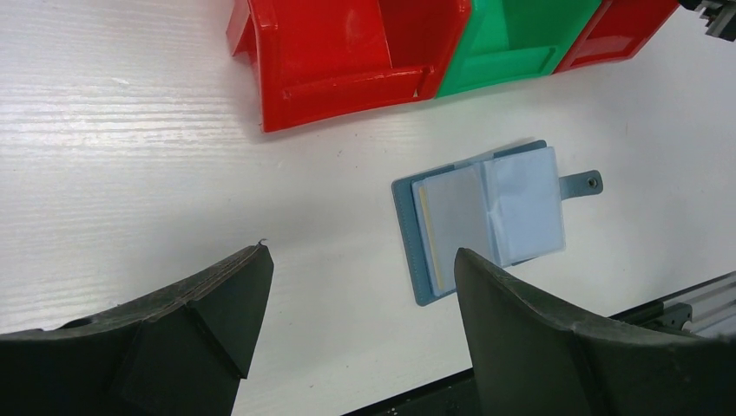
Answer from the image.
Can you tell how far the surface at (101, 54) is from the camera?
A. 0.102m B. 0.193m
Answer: B.
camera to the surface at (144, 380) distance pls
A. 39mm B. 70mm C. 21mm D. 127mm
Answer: B.
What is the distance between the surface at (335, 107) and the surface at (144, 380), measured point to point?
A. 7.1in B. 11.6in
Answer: A.
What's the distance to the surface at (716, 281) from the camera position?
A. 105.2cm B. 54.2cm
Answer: B.
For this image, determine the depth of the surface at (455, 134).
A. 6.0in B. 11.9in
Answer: B.
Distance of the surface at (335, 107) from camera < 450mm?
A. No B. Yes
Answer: B.
